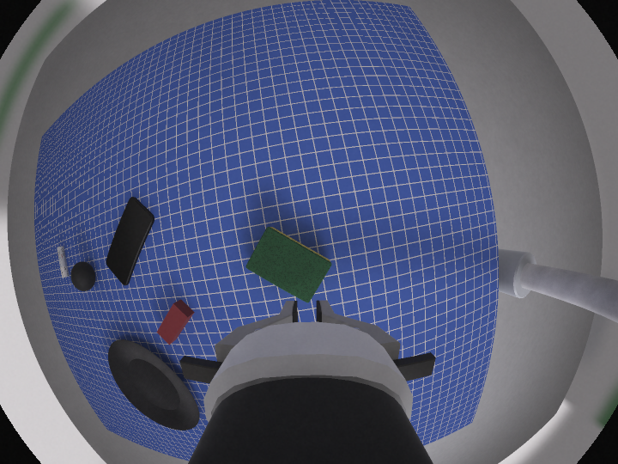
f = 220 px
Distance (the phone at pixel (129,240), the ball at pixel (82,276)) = 13.5 cm
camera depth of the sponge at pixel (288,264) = 25.4 cm
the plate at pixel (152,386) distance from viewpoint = 28.2 cm
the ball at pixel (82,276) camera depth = 23.8 cm
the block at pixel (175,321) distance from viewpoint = 26.1 cm
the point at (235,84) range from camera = 27.7 cm
